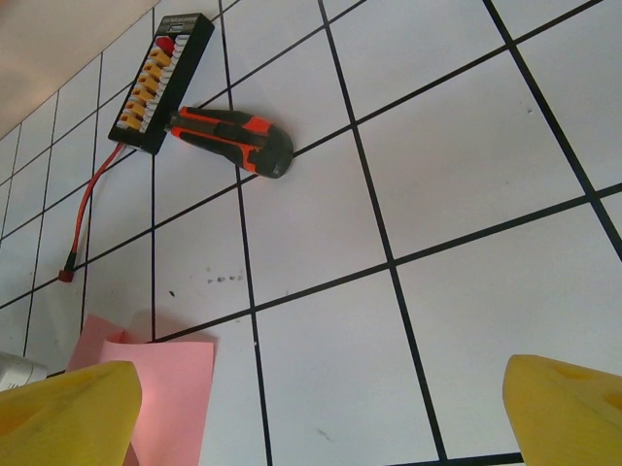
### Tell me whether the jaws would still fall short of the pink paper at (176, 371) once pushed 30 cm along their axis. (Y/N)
N

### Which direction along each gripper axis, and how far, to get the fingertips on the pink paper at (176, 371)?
left by 10.0 cm / down by 14.0 cm / forward by 13.7 cm

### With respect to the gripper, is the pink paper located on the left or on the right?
left

